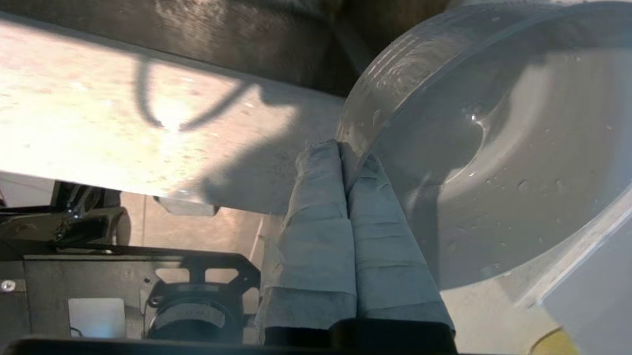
Depth-wise, which is further back, the spot at 188,199 or the wet bowl near 498,156?
The spot at 188,199, it's more distant.
Straight-line distance, the spot at 188,199 to the wet bowl near 498,156?
I get 205 millimeters.
Let me know the depth of the spot at 291,114.
Approximately 235 millimeters.
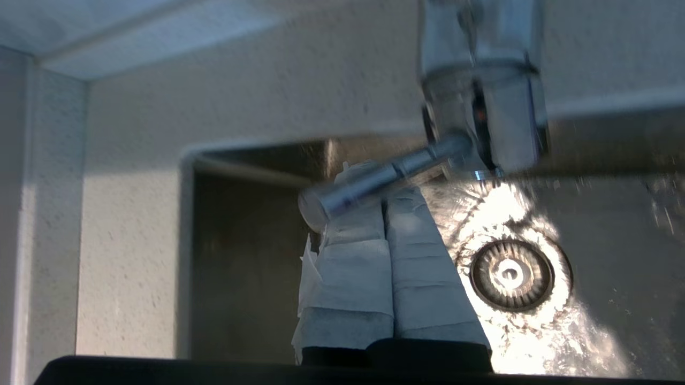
Depth-wise, which is further back, the spot at 588,260 or the spot at 203,90?
The spot at 588,260, it's more distant.
Straight-line distance, the spot at 312,21 to the spot at 408,106?
I get 82 millimeters.
Let me know the depth of the spot at 668,261.
Approximately 320 millimeters.
